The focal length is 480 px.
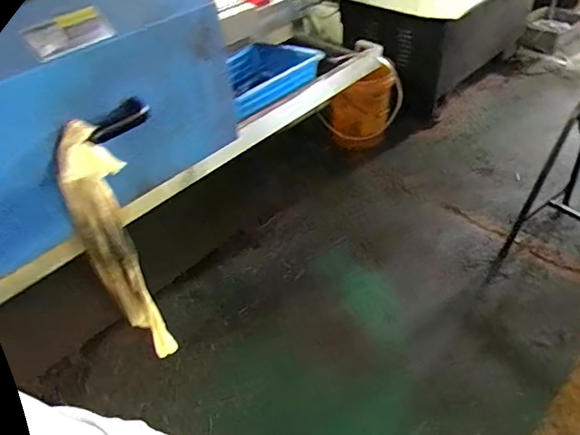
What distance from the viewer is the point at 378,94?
2426 millimetres

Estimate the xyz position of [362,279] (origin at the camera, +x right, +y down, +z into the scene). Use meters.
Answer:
(0.286, 0.245, 1.878)

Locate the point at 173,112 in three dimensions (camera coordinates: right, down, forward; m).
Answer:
(-0.254, -0.230, 1.041)

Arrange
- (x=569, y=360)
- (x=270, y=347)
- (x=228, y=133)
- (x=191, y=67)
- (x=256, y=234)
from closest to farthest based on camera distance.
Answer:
(x=191, y=67) → (x=228, y=133) → (x=569, y=360) → (x=270, y=347) → (x=256, y=234)

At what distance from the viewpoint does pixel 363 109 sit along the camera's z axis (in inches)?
98.72

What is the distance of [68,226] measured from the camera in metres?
0.89

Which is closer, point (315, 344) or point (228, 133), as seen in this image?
point (228, 133)

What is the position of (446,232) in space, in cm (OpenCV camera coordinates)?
(67.8, 6.6, 207.2)

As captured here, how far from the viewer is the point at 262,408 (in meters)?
1.76

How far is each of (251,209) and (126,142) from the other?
1.06 meters

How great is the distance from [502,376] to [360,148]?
47.69 inches

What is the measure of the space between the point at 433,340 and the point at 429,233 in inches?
20.10

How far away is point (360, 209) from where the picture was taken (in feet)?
7.23

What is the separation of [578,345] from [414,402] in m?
0.57

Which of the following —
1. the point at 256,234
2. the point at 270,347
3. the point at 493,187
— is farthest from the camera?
the point at 493,187

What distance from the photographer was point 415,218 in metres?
2.12

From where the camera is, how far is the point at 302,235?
2.07 meters

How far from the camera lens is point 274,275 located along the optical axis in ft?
6.31

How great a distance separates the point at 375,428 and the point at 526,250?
95.3cm

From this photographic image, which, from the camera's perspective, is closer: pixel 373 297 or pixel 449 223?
pixel 373 297

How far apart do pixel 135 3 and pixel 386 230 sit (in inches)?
58.92

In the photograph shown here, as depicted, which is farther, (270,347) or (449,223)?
(449,223)

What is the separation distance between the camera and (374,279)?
6.157 feet
